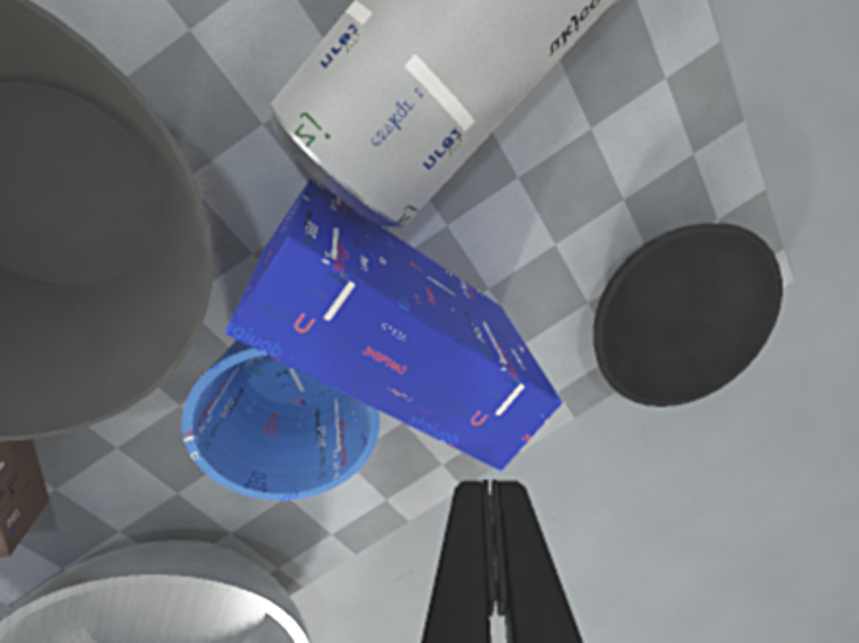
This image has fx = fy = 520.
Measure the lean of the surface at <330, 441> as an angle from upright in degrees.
10°
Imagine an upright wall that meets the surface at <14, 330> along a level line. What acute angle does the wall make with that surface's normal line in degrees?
61°
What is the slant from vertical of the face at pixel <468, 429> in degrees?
90°
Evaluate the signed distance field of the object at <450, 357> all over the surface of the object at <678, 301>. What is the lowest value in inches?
1.3 inches
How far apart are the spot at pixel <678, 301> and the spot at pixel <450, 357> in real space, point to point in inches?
5.5 inches
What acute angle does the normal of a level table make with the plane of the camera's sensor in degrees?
63°
